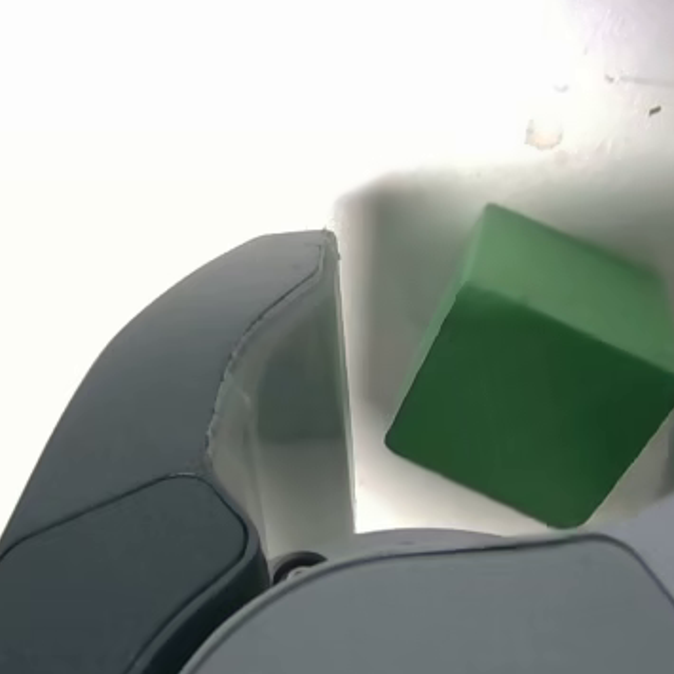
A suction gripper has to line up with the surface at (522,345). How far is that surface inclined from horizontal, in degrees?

7°.

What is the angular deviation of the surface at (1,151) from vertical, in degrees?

90°.

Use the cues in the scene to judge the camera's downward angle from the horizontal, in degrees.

56°.

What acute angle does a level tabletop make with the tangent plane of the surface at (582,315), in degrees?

90°.

